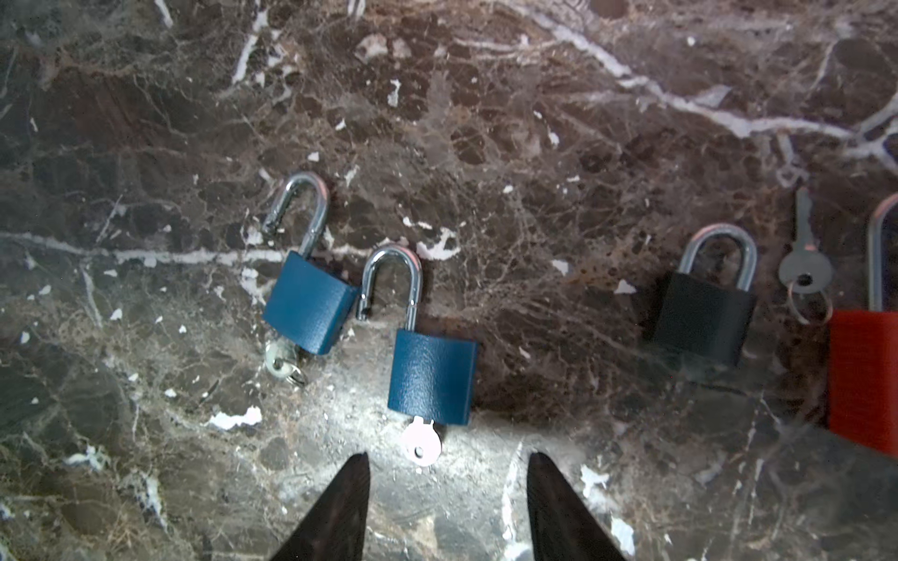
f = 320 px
[request] Pushed sideways the short way to the frame's border, which border does the black padlock hit, left or right?
[reply] right
[request] Hand placement for shoving the black padlock away from the gripper: right or left side of it, from the camera's view?
[reply] left
[request] If someone crossed the loose key at pixel (805,262) over to the gripper's opposite side, would it move right or left as seen by the camera?
[reply] left
